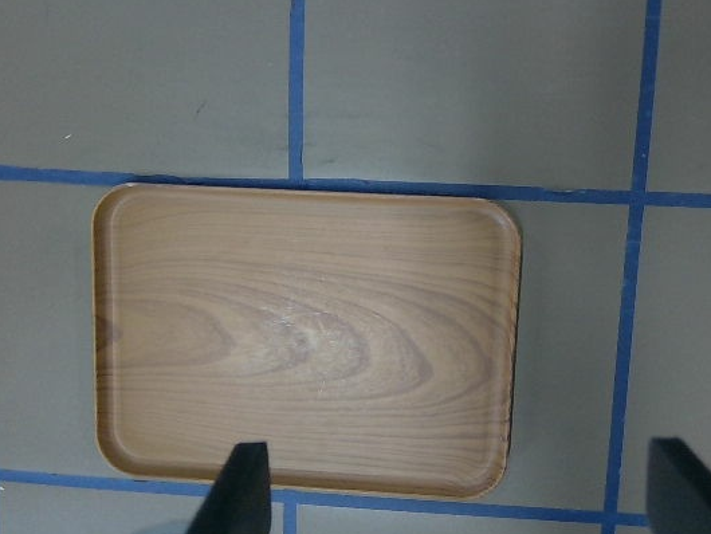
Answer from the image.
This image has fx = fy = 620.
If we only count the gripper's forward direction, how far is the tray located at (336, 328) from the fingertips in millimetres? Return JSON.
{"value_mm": 299}

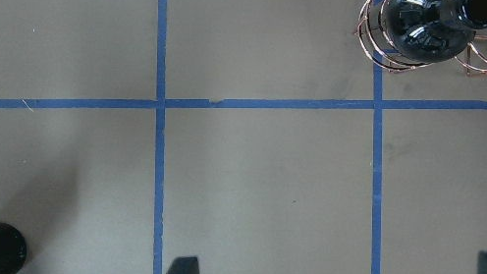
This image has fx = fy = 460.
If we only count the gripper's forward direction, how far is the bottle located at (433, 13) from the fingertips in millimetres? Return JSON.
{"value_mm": 173}

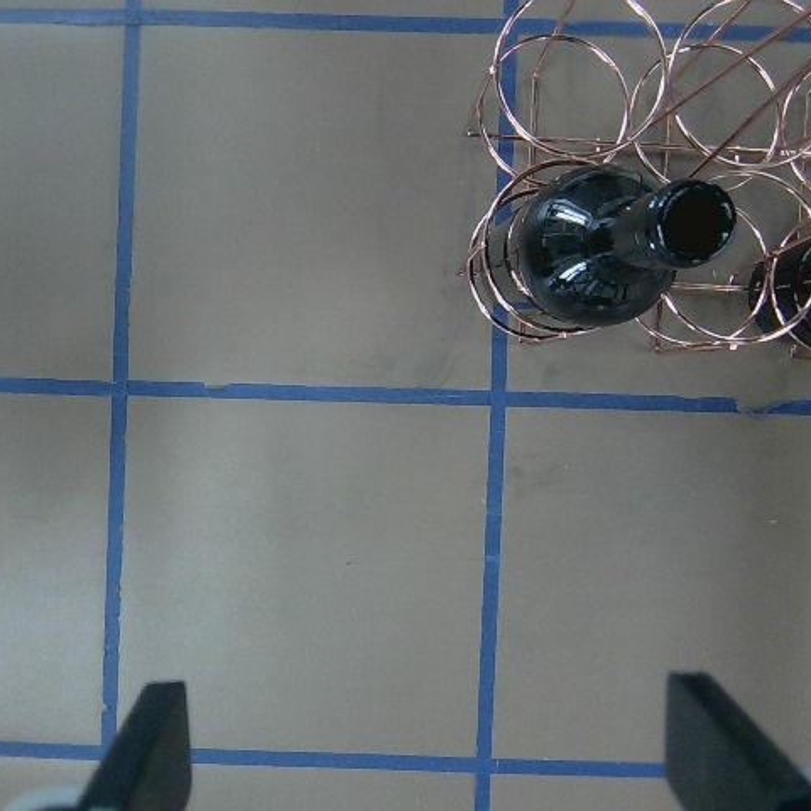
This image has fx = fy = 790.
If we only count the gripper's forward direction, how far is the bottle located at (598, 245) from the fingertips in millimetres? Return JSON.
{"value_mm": 170}

